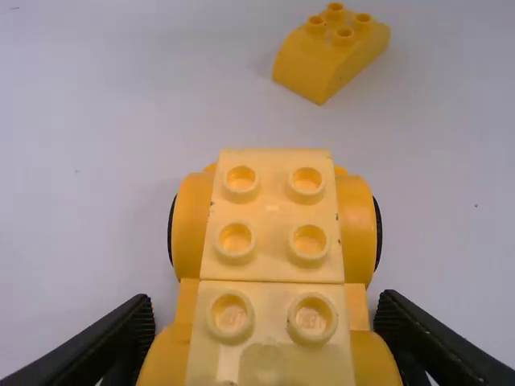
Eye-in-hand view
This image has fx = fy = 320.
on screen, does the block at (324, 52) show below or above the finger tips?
above
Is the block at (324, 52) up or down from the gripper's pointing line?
up
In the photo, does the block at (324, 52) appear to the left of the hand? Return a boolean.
false
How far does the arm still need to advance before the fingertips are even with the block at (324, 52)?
8.8 centimetres
